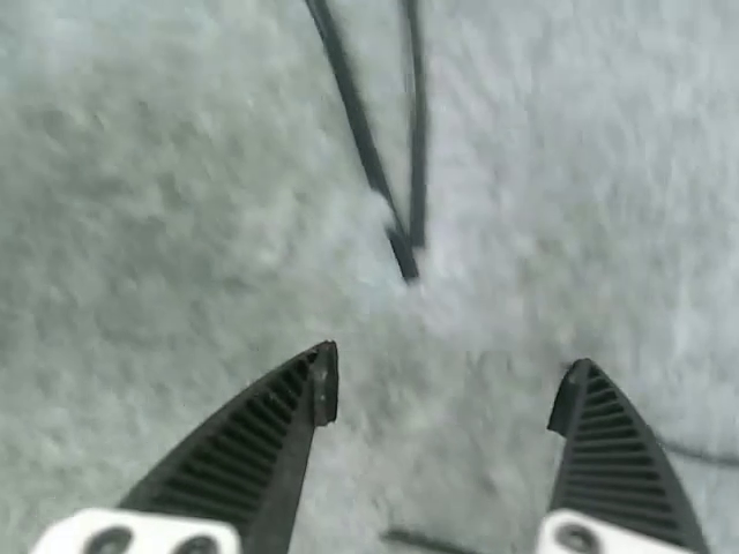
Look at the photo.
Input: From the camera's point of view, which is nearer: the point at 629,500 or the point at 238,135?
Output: The point at 629,500
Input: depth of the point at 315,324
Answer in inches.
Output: 6.6 inches
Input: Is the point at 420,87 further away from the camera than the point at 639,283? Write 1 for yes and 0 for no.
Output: 0
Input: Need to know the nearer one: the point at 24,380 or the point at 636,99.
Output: The point at 24,380
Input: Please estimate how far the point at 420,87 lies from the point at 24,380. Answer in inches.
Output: 5.8 inches
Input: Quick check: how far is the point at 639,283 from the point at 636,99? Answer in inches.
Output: 2.6 inches
